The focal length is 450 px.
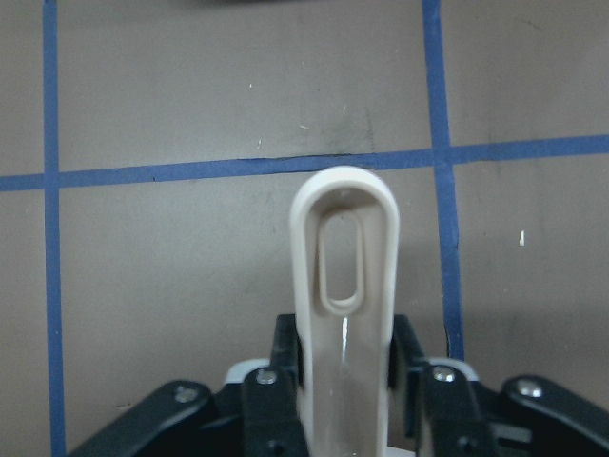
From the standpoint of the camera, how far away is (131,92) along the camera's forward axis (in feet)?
0.892

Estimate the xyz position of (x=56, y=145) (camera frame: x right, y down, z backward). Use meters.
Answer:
(-0.160, -0.052, -0.277)

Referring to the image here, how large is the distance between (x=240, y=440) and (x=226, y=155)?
192 mm

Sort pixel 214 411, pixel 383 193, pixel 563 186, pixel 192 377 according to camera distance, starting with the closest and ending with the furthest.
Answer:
1. pixel 214 411
2. pixel 383 193
3. pixel 563 186
4. pixel 192 377

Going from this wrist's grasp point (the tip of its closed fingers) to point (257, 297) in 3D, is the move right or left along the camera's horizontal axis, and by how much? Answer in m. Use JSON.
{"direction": "left", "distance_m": 0.043}

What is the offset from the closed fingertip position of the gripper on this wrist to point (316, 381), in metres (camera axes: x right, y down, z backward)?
(-0.010, 0.018, -0.005)

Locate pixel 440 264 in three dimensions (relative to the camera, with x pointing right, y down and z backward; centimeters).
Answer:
(7.1, 2.0, -24.6)

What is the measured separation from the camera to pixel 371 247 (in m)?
0.144

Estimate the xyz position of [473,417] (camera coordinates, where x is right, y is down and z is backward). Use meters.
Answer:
(0.031, 0.037, -0.086)

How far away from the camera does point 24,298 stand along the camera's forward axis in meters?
0.277

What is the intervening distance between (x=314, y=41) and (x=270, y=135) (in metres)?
0.060

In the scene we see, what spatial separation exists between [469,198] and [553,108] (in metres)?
0.066

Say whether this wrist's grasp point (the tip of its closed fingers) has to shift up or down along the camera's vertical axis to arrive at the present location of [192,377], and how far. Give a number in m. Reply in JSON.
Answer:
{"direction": "down", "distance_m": 0.050}

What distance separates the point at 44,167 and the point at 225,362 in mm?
166

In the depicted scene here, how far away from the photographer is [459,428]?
82mm

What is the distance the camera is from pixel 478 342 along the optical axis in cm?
24.2

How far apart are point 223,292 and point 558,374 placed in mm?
189

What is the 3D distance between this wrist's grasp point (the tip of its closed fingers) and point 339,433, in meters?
0.045

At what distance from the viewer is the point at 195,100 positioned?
267 millimetres

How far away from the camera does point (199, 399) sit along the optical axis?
0.336 feet

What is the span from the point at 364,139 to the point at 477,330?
0.123 m

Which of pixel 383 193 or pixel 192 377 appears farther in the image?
pixel 192 377

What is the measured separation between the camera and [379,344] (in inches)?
5.92

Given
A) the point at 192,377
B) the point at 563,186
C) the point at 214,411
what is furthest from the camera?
the point at 192,377

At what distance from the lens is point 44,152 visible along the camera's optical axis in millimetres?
278

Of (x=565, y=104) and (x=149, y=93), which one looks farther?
(x=149, y=93)

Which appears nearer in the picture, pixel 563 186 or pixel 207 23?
pixel 563 186
